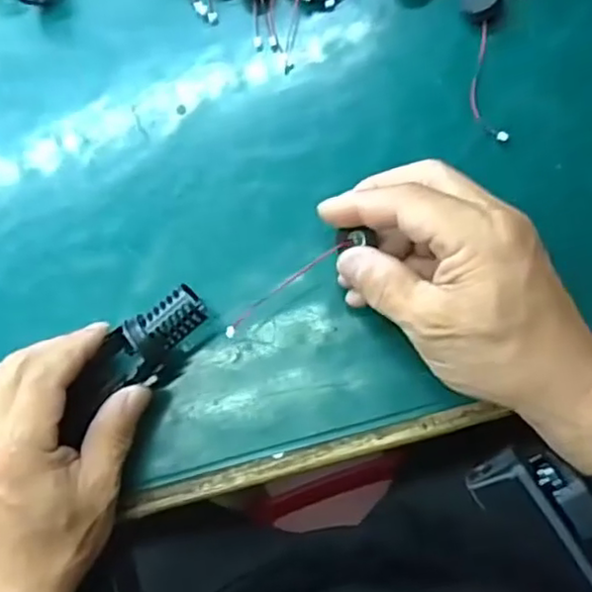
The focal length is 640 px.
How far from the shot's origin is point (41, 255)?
0.38m

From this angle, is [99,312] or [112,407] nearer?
[112,407]

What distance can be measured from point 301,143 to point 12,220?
180mm

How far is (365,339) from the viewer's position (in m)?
0.36

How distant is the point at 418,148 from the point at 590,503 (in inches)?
8.00

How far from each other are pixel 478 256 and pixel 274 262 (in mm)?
130

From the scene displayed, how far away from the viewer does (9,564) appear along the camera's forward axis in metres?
0.29

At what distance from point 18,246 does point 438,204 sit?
0.25 m

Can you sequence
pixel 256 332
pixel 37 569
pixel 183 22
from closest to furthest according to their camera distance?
pixel 37 569 < pixel 256 332 < pixel 183 22

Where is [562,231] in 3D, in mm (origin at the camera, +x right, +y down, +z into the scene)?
(140, -32, 365)

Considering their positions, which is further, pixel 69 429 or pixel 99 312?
pixel 99 312

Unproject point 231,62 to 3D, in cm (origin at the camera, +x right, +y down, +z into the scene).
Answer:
(-4.1, -13.5, 39.1)

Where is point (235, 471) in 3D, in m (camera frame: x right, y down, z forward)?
(-0.036, 0.100, 0.352)

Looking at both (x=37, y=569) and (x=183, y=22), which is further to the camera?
(x=183, y=22)

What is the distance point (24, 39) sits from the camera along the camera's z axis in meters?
0.41

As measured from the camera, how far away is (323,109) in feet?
1.26

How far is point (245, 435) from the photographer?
1.152 ft

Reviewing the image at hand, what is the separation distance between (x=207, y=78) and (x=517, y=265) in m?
0.22

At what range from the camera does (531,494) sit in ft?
0.96

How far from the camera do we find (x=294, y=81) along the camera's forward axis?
38.7cm

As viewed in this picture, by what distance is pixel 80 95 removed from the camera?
39.5 centimetres

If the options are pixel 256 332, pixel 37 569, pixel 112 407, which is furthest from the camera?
pixel 256 332

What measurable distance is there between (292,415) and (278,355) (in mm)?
34
